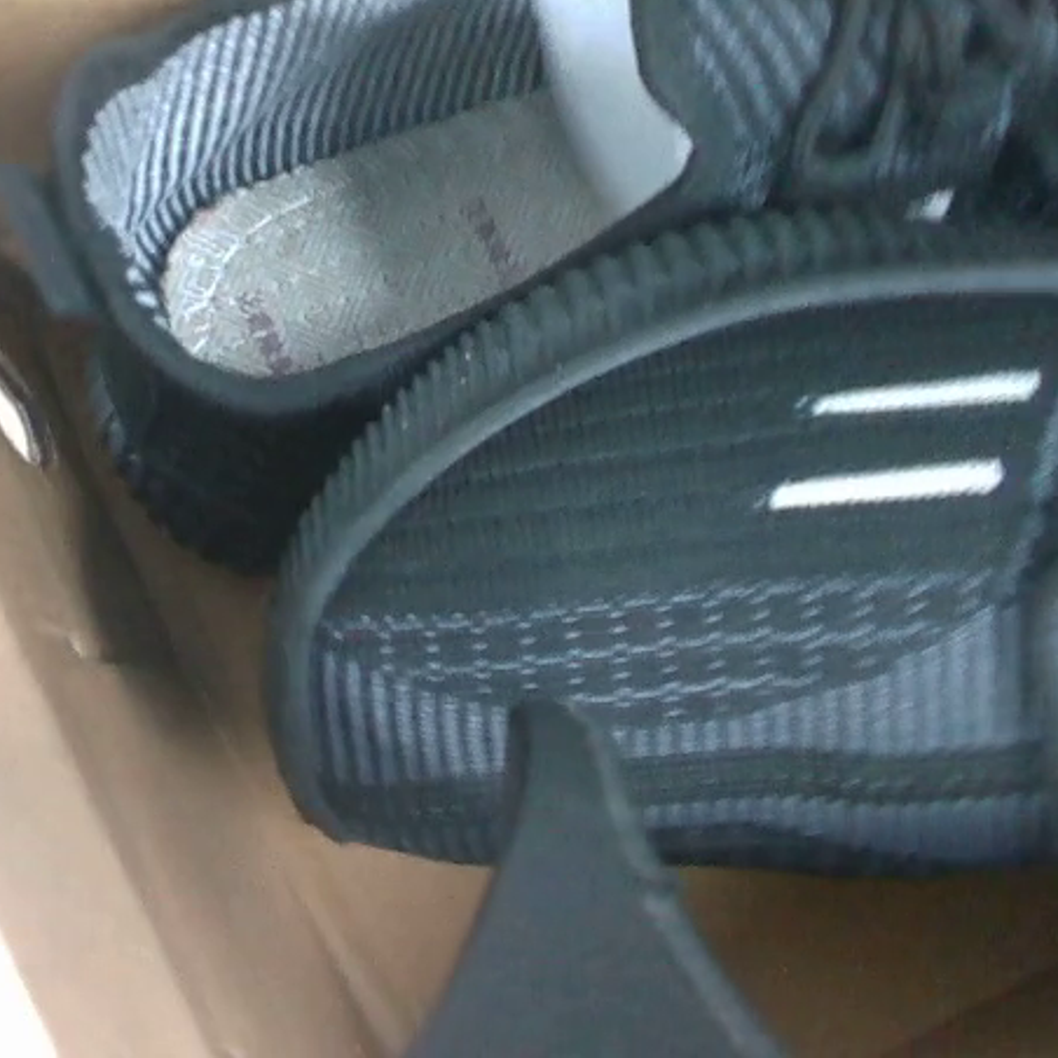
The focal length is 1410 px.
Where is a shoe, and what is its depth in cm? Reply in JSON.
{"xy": [740, 497], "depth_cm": 17.7}
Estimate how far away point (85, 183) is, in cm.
17.7
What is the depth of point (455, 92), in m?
0.246
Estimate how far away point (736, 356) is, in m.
0.179
